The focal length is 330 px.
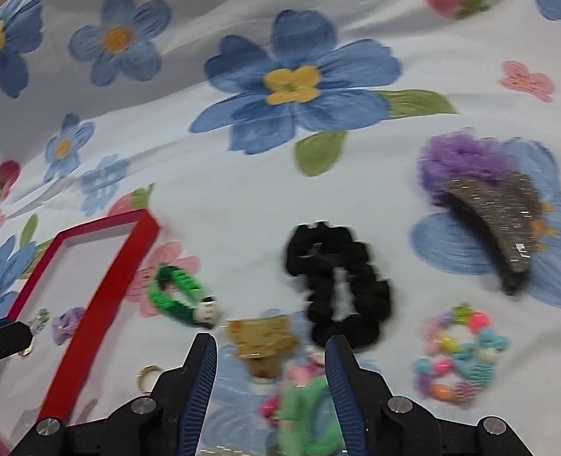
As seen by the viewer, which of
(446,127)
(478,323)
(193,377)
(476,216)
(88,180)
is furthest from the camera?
(88,180)

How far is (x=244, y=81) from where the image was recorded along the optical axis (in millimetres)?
446

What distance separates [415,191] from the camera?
0.254 metres

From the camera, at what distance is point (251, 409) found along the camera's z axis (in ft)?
0.581

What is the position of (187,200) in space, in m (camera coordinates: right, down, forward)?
(-0.098, -0.030, 0.343)

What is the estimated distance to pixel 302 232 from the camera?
0.224 m

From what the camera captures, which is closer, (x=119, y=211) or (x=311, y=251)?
(x=311, y=251)

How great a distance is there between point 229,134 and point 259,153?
7.1 centimetres

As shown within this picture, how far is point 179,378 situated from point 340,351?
0.052 meters

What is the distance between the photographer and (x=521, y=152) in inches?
9.19

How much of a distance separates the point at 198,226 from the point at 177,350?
12.5 cm

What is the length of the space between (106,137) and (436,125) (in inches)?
19.24

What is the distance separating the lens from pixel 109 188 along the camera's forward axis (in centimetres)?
45.1

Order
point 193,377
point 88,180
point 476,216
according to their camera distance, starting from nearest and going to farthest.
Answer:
point 193,377 < point 476,216 < point 88,180

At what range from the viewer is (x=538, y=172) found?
218 millimetres

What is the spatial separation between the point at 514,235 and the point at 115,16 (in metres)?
0.579

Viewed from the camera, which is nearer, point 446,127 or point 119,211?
point 446,127

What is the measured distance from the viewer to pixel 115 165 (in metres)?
0.455

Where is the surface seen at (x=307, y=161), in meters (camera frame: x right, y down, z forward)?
(0.026, -0.062, 0.310)

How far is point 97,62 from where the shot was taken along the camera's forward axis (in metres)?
0.441

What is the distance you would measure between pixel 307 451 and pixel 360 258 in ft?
0.387

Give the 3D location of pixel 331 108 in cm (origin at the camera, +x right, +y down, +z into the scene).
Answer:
(5.9, -13.9, 36.6)
